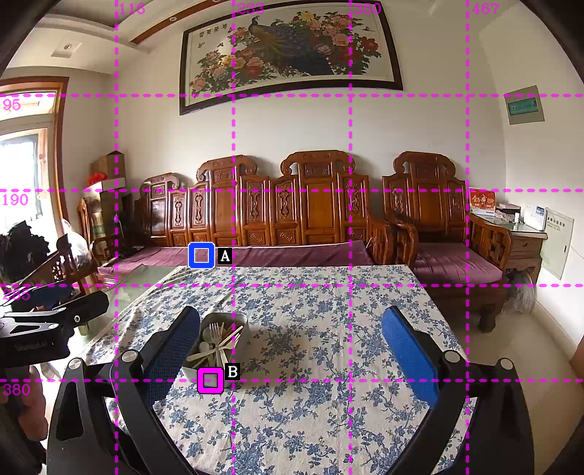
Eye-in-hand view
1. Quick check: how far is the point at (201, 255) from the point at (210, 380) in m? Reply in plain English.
1.218 meters or so.
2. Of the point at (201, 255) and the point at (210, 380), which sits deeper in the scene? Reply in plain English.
That would be the point at (201, 255).
